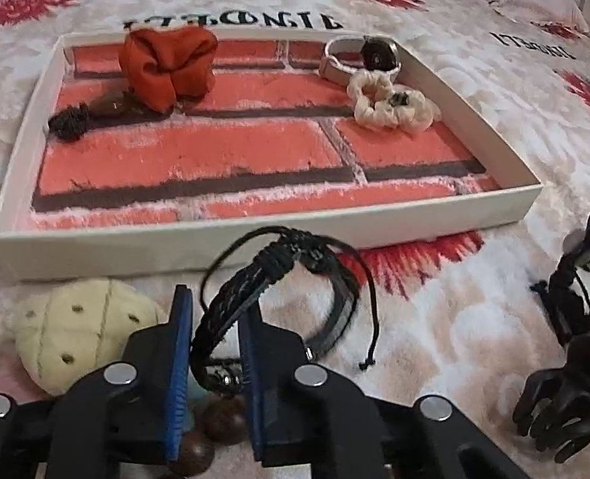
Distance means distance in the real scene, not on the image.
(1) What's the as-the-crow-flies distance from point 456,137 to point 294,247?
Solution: 267 millimetres
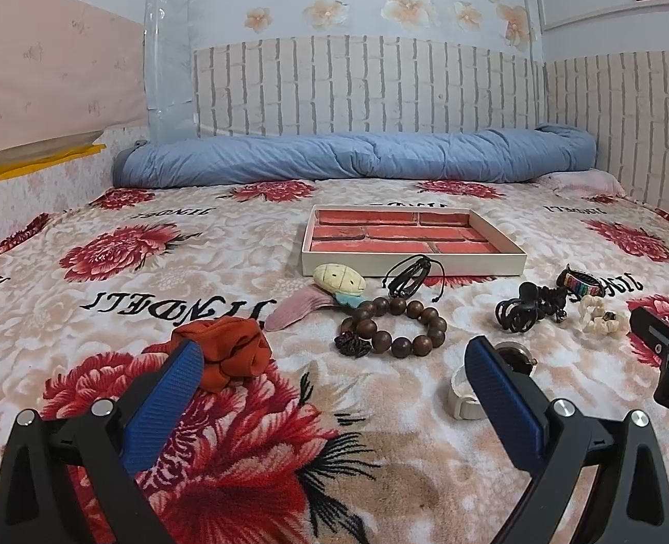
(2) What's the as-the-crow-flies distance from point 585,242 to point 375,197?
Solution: 537 millimetres
